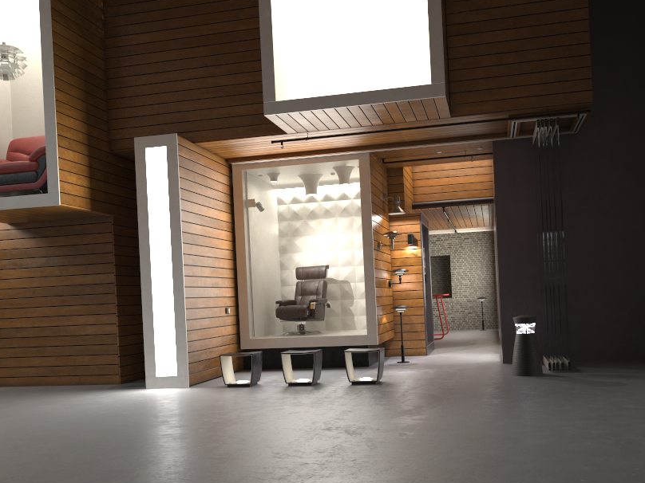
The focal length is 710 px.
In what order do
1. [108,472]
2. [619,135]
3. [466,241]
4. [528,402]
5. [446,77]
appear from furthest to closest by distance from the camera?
[466,241] > [619,135] > [446,77] > [528,402] > [108,472]

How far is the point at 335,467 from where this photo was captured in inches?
160

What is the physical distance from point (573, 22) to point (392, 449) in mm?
5858

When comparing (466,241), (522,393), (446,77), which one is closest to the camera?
(522,393)

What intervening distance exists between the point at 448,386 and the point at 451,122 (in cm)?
325

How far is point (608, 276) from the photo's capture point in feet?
30.2

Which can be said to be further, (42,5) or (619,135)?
(619,135)

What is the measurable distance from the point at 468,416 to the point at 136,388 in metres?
4.67

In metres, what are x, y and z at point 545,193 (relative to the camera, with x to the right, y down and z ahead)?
(2.63, -0.57, 8.35)

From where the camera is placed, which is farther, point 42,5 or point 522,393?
point 42,5

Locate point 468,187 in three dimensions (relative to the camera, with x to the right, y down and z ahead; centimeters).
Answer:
(261, -95, 1267)

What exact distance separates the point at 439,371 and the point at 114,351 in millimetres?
4251

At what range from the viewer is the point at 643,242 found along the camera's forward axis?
30.0 ft

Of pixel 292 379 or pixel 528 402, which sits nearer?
pixel 528 402

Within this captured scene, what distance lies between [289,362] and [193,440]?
10.9 feet

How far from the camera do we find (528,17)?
8.32 m

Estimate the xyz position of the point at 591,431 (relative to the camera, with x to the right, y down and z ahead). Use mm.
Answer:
(1835, 1297, 4702)

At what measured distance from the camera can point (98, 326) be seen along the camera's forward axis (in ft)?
30.7

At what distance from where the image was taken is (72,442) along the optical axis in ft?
17.3

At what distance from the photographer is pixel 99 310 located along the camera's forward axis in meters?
9.36

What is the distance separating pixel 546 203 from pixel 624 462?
4.91 meters

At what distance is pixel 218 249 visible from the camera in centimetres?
974

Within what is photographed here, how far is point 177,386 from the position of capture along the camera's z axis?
27.9 feet
